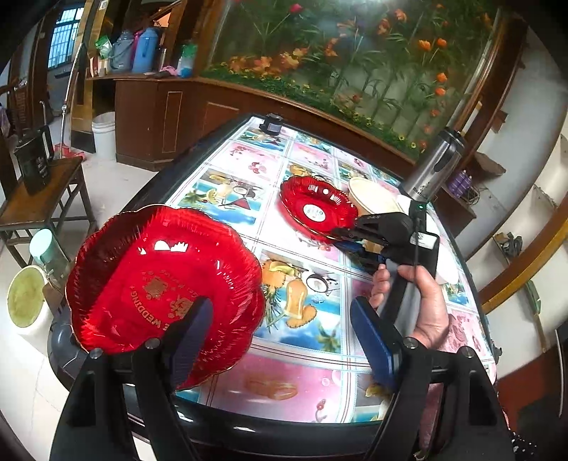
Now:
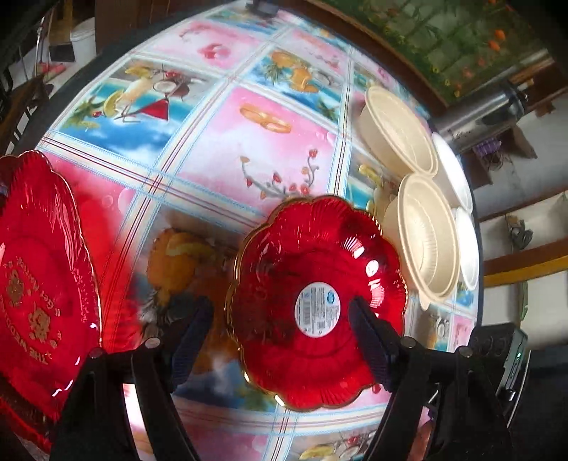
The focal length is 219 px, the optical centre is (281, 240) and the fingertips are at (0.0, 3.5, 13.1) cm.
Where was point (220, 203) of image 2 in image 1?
[289, 249]
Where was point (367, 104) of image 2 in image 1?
[350, 190]
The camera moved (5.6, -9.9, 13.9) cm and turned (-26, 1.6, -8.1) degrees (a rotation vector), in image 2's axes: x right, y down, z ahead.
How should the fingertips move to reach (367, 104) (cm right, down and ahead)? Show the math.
In image 1: (350, 190)
Lens distortion: too large to triangulate
Depth: about 19.7 cm
Right of the camera: about 9.7 cm
Down from the camera: about -15.3 cm
From the fingertips = (right, down, depth) - fingertips = (9.7, -15.3, 19.7) - (0.0, 3.5, 13.1) = (9.7, -18.8, 6.6) cm
If I closed now, would that point be between the fingertips? no
